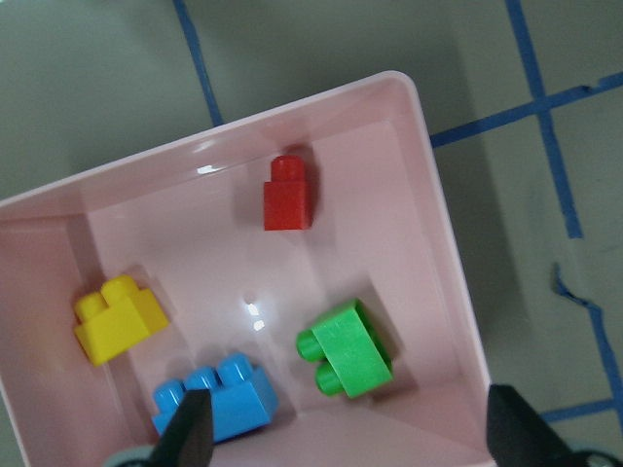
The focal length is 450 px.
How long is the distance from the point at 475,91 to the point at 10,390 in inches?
15.88

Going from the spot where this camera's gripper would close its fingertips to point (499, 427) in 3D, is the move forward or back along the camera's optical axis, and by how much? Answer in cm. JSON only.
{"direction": "back", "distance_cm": 2.6}

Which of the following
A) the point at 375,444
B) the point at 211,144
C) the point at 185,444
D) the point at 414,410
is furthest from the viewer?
the point at 414,410

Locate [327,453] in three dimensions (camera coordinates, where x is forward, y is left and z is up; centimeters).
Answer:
(32.7, -1.0, -15.9)

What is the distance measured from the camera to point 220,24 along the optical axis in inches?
14.37

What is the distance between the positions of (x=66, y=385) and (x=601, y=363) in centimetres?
42.4

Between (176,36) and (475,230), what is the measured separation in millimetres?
287

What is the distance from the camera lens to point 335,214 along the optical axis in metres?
0.365

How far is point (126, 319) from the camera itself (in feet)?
1.212

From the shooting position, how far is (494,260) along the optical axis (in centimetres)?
35.1

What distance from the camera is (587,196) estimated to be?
33.6cm

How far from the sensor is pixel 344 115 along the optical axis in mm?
304

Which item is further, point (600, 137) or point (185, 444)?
point (600, 137)

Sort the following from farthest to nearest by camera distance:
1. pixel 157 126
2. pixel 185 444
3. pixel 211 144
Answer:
pixel 157 126 > pixel 211 144 > pixel 185 444

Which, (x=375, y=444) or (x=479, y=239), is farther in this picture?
(x=479, y=239)

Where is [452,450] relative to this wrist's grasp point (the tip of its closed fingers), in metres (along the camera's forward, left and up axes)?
(0.130, -0.077, -0.082)

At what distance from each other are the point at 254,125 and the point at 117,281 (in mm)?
194

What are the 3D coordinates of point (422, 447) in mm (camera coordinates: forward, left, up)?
(303, -73, -143)

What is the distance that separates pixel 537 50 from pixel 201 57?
0.849ft

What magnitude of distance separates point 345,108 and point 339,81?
0.079m

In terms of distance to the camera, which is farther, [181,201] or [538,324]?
[181,201]

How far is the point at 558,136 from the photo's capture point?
1.097 feet

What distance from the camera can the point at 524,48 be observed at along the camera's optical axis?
1.089ft

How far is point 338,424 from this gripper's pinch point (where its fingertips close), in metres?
0.221

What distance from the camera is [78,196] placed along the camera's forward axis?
329 millimetres

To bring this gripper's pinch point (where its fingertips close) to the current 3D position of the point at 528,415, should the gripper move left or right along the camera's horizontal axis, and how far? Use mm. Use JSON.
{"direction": "right", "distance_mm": 47}

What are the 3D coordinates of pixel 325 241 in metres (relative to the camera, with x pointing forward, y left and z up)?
(0.369, -0.010, -0.007)
